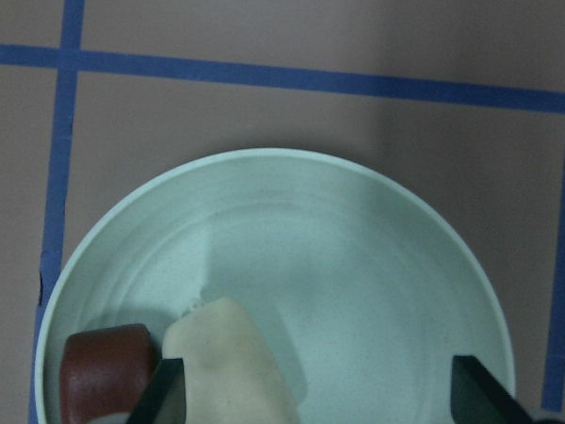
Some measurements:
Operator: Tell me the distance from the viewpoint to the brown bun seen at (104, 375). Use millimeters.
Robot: It's about 173 mm away.
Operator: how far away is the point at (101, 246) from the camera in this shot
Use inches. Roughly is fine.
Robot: Depth: 7 in.
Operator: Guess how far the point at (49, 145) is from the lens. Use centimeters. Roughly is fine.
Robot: About 21 cm from the camera.
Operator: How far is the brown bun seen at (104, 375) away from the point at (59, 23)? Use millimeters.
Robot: Estimated: 162 mm.
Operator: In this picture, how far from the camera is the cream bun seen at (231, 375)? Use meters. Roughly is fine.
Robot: Its depth is about 0.20 m.
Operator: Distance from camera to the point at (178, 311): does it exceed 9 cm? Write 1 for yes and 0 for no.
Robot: 1
